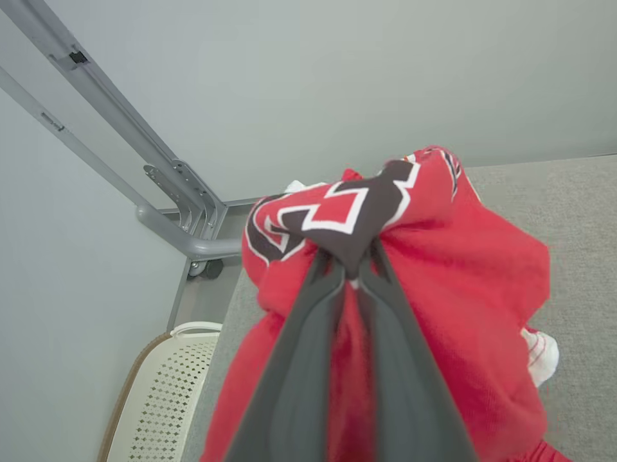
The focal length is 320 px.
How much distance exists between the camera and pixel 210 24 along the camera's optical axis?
0.420m

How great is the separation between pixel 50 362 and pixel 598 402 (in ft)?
1.845

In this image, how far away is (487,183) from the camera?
0.259 meters

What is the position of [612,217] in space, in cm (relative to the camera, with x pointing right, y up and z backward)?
(22.4, 0.9, -20.4)

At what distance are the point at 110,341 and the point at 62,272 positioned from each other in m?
0.126

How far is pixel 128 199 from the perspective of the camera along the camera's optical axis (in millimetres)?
585

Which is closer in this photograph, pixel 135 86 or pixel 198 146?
pixel 135 86

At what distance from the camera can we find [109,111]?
528mm

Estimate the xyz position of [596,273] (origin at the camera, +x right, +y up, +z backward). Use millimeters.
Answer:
(194, -29, -189)

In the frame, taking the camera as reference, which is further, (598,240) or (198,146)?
(198,146)

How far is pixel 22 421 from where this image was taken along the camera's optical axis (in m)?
0.380

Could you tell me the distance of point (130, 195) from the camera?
590 millimetres

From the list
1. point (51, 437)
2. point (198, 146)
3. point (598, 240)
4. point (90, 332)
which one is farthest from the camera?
point (198, 146)

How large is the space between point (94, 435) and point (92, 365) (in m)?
0.093

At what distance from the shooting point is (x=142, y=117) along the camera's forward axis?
22.01 inches

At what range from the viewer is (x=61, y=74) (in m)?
0.467

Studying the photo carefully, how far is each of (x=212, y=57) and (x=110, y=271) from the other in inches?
14.55
